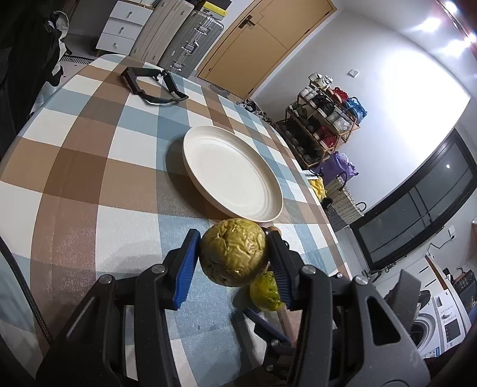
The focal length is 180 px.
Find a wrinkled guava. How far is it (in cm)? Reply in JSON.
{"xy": [234, 251], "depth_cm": 9.9}
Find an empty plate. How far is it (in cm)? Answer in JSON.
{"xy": [232, 172], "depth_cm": 31.5}
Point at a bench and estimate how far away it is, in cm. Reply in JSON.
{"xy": [89, 185], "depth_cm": 14.5}
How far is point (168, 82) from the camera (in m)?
0.358
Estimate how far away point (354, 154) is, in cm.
151.5
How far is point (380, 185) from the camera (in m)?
1.313
